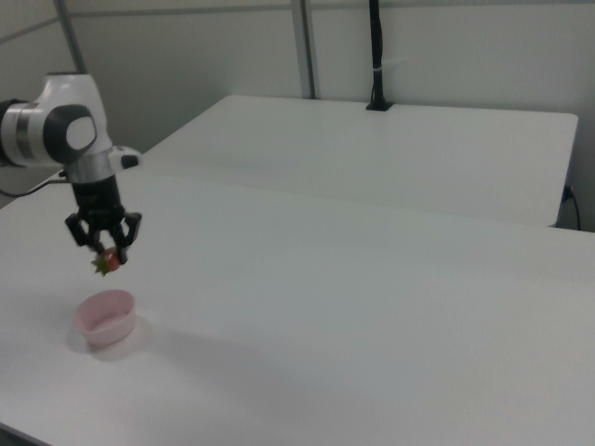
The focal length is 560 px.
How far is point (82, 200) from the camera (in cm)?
97.8
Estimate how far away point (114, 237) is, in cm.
102.7
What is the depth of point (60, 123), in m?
0.834
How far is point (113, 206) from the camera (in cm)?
100.7
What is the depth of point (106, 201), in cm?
98.7
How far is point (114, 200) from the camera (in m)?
1.002
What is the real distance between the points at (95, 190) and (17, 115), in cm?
18.3
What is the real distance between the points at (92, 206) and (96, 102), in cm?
18.0
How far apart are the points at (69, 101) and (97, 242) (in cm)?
28.4
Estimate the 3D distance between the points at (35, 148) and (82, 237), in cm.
24.9
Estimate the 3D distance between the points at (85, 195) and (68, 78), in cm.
19.9
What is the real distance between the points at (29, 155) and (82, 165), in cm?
10.5
